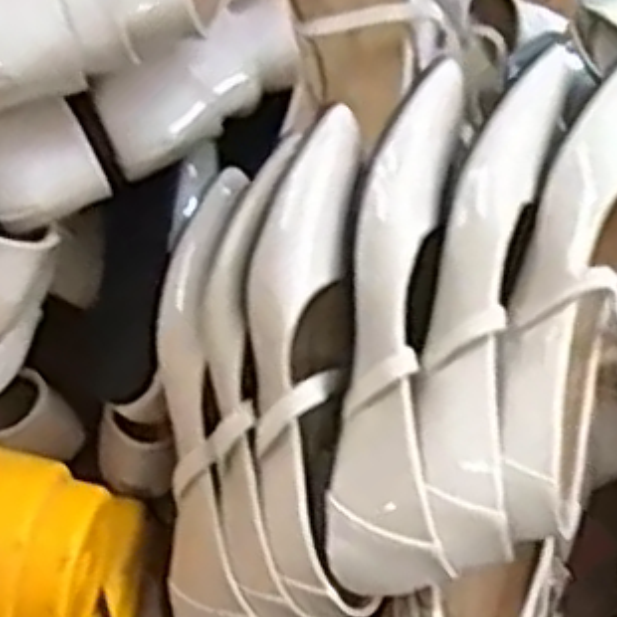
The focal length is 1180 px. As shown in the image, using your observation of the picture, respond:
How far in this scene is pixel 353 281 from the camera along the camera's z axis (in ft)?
1.925

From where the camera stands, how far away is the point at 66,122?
0.602 metres

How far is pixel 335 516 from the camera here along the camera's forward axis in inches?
22.83

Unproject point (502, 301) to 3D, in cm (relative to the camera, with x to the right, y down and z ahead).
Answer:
(9.2, -0.3, 58.1)

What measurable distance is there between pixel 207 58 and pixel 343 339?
0.562ft

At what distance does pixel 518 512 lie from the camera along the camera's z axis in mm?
565

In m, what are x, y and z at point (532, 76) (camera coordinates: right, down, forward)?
(0.108, -0.112, 0.600)

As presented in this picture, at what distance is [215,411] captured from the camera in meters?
0.616

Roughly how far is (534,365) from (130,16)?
253mm

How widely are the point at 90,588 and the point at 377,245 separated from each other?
0.235 m

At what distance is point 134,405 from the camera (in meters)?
0.667

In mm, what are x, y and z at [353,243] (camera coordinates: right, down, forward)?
(21, -31, 587)

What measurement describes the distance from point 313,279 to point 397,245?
4.3cm

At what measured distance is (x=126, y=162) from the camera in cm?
63.1

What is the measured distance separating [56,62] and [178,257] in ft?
0.437

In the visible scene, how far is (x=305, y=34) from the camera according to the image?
0.695 m

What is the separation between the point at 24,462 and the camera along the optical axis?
588mm

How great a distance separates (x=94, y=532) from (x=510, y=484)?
0.208m
